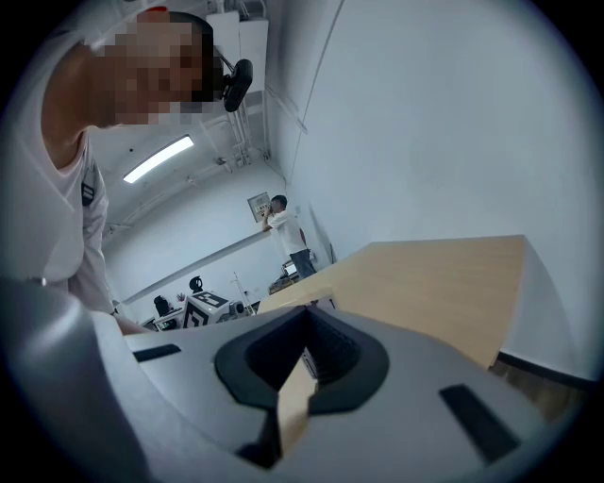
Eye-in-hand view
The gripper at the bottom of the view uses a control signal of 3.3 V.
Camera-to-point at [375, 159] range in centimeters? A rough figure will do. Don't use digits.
seventy-four centimetres
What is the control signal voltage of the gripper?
3.3 V
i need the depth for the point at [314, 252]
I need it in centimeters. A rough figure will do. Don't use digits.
three hundred five centimetres
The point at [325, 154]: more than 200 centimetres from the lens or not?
no
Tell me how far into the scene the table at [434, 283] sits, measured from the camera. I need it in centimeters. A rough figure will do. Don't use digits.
thirty-four centimetres
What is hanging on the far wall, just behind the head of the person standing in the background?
A framed picture
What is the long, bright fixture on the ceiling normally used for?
Lighting the room
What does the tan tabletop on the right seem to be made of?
It seems to be made of wood or a wood-look board.
